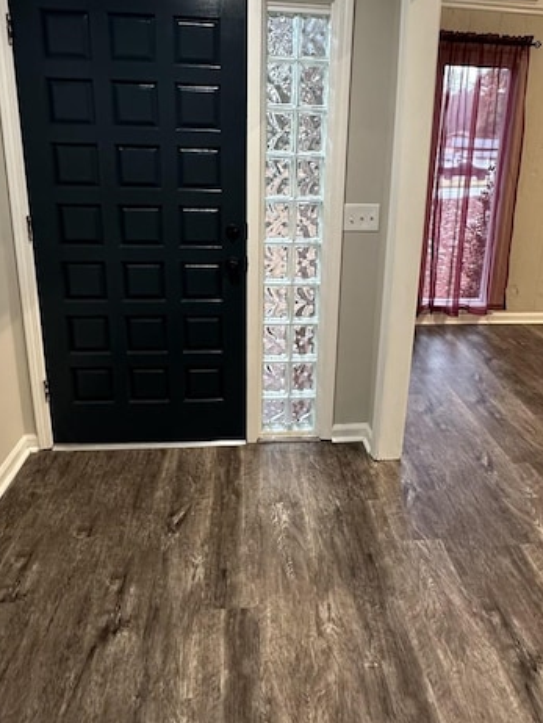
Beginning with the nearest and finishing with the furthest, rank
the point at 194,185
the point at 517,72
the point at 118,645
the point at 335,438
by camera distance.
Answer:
the point at 118,645
the point at 194,185
the point at 335,438
the point at 517,72

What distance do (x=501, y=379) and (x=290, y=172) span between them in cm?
210

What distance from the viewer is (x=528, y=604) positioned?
6.44ft

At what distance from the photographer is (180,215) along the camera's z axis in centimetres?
241

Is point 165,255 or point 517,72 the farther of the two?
point 517,72

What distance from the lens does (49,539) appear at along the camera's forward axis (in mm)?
2317

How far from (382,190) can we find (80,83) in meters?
1.39

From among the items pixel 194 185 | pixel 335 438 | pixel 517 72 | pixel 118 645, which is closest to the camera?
pixel 118 645

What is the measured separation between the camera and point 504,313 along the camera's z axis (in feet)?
14.9

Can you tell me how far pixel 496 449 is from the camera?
2.83m

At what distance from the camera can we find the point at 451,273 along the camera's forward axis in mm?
4335

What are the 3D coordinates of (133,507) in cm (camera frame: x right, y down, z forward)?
(-57, 59, 247)

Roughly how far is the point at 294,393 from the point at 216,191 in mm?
1122

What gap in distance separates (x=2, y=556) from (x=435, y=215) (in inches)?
138

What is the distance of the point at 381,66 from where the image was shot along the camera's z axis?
2181mm

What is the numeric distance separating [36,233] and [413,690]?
2.24 meters

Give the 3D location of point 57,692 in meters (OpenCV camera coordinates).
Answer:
(-0.60, 0.91, 1.74)

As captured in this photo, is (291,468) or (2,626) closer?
(2,626)

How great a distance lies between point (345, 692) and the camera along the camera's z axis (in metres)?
1.71

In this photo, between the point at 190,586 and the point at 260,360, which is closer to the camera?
the point at 190,586

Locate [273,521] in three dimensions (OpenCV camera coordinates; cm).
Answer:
(2, 64, 237)

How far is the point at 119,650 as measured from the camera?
1857mm

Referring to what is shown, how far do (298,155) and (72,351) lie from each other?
1421 mm
